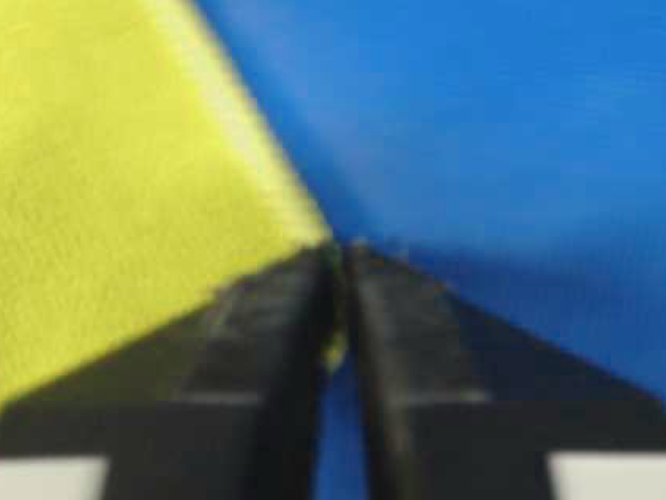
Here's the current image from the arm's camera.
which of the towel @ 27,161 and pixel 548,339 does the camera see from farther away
The towel @ 27,161
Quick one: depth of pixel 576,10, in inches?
7.0 inches
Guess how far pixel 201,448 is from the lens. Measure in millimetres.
95 millimetres
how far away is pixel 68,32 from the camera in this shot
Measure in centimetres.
18.1 centimetres
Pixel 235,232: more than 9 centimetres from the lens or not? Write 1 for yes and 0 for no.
1
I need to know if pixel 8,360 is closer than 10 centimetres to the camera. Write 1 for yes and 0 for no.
0
